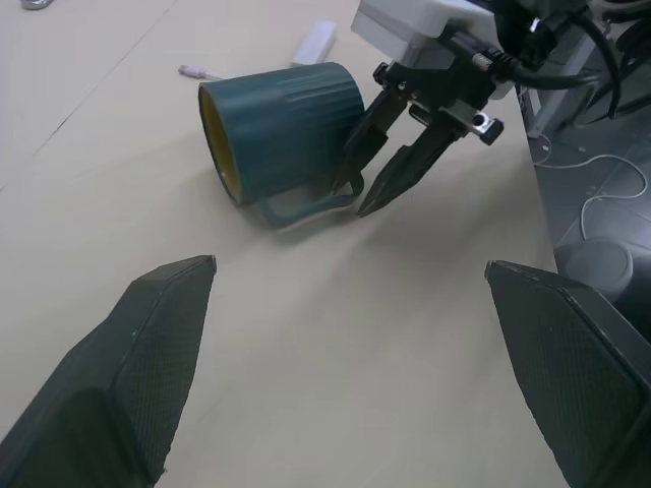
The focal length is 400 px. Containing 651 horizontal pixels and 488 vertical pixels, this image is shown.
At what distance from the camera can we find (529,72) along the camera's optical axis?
192mm

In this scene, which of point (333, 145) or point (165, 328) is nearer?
point (165, 328)

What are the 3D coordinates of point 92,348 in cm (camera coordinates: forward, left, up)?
(6.0, 3.6, -1.6)

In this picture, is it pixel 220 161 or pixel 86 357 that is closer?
pixel 86 357

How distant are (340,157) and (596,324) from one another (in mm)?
224

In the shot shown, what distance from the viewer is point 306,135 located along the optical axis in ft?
0.85

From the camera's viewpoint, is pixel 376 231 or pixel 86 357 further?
pixel 376 231

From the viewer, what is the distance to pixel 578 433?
68mm

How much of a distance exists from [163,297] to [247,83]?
0.21 m

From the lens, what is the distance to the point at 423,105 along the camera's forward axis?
0.23 meters

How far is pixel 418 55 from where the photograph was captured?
0.606 feet

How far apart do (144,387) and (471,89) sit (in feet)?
0.67

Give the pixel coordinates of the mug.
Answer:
[281,120]

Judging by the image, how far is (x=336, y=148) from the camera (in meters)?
0.27

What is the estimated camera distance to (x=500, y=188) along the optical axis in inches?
12.78

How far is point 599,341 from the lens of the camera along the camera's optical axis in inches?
2.49

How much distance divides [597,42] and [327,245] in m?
0.20

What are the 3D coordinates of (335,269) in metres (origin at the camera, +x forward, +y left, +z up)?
(0.273, -0.006, -0.016)
